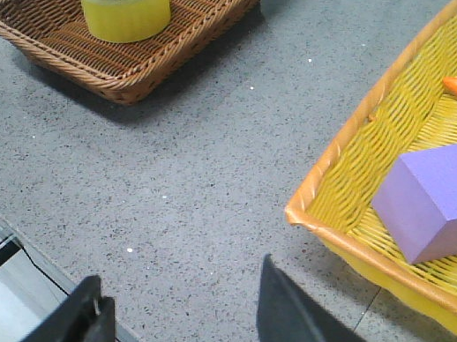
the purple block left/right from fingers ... right: 0.165 m
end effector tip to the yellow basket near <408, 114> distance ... 0.382 m
